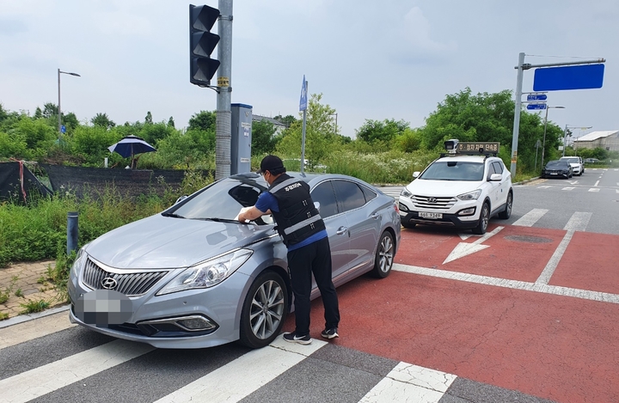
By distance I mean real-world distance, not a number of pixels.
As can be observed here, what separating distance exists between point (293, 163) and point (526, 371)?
17.8m

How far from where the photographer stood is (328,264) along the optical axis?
14.5 ft

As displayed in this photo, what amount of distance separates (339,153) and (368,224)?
18.8 metres

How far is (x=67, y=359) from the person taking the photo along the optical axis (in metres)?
3.97

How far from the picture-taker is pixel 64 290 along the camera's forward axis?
5480 mm

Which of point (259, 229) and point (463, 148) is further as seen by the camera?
point (463, 148)

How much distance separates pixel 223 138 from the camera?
7258mm

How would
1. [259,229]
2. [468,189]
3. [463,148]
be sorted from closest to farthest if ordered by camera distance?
[259,229] → [468,189] → [463,148]

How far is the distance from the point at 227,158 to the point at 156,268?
147 inches

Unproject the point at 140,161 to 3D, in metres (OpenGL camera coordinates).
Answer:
(-7.66, 1.83, -21.52)

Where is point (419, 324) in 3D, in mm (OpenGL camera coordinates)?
(1142, -1281, -4945)

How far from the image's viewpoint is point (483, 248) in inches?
350

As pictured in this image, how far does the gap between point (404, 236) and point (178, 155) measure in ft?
51.1

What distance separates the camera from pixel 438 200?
1011 centimetres

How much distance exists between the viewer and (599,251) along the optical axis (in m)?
8.84

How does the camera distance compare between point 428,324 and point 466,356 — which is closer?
point 466,356

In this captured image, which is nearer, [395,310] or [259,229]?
[259,229]

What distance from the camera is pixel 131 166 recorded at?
17766mm

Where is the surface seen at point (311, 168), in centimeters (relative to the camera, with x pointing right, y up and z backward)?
(10, 149, -2170)

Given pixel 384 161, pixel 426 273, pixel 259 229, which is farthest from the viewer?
pixel 384 161

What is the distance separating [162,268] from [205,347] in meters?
0.74

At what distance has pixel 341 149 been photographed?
27641 mm

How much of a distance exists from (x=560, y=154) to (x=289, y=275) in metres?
84.8
